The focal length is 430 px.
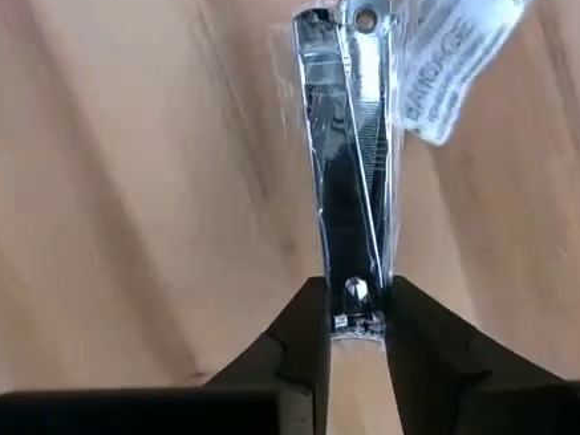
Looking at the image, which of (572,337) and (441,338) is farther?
(572,337)

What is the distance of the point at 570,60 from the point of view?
0.104 m

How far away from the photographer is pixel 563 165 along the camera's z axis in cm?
11.0

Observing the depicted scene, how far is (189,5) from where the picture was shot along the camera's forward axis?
0.378 feet

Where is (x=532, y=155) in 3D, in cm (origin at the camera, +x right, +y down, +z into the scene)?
(6.5, -1.7, 11.1)

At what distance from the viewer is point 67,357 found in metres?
0.150

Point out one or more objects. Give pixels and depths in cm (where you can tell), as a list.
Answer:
- clear bandage sachet [455, 40]
- chrome nail clipper [345, 139]: 9.6 cm

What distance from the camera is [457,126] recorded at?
112mm

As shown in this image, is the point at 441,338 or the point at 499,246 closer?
the point at 441,338

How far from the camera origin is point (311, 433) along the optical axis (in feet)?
0.188

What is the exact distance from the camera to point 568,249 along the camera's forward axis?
0.115 m

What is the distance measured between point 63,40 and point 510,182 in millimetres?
130

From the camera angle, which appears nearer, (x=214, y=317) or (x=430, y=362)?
(x=430, y=362)

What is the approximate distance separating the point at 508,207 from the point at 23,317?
158 mm

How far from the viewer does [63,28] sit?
0.401 feet

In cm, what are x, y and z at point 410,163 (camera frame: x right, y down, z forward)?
(3.3, -1.5, 11.6)

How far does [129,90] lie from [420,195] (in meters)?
0.087

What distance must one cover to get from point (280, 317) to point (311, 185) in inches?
1.98
